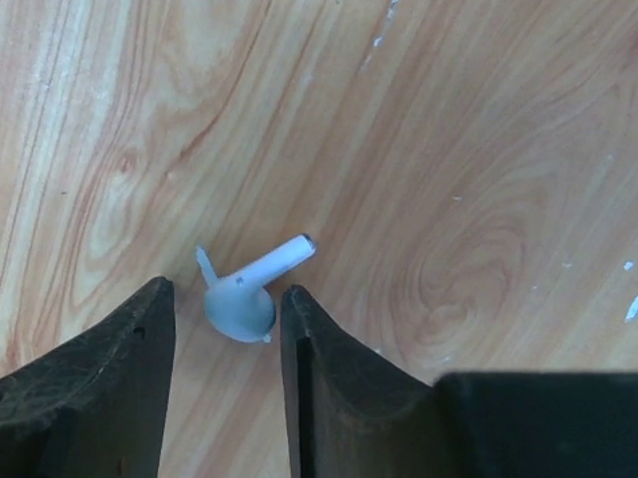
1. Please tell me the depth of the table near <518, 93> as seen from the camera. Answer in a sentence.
Seen from the camera, the table near <518, 93> lies at a depth of 135 mm.
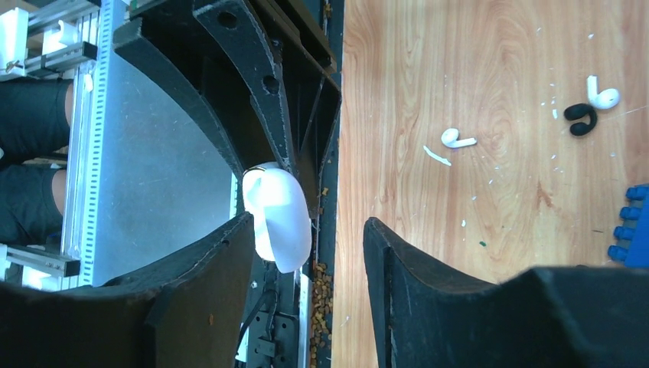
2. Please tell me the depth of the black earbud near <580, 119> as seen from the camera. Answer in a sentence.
Seen from the camera, the black earbud near <580, 119> lies at a depth of 280 mm.
